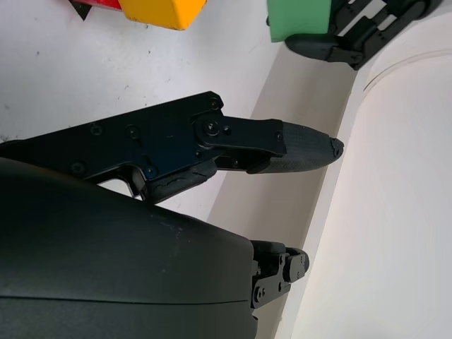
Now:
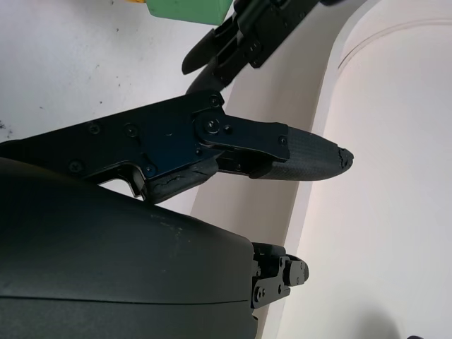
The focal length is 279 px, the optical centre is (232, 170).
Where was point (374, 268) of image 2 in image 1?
[391, 303]
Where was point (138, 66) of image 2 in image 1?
[166, 86]
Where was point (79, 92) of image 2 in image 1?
[107, 111]
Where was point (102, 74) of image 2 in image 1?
[130, 94]
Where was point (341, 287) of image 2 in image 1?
[354, 321]
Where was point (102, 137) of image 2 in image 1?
on the gripper
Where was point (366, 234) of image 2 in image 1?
[383, 266]
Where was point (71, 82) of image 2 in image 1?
[101, 102]
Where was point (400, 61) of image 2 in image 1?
[427, 89]
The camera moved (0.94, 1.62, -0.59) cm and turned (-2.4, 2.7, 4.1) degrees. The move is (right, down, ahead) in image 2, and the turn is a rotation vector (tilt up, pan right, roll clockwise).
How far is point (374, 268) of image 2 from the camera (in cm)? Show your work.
Same point in image 1: (391, 303)
Lens distortion: small
Corrected for the turn = (391, 303) rotated by (2.4, -2.7, -4.1) degrees = (380, 275)
Disparity in y = 275 − 268 = 7 px, too small to triangulate
Depth ≈ 63.8 cm
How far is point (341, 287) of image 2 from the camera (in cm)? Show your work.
Same point in image 1: (354, 321)
Lens distortion: small
Corrected for the turn = (354, 321) rotated by (2.4, -2.7, -4.1) degrees = (346, 295)
Disparity in y = 295 − 287 = 8 px, too small to triangulate
Depth ≈ 62.5 cm
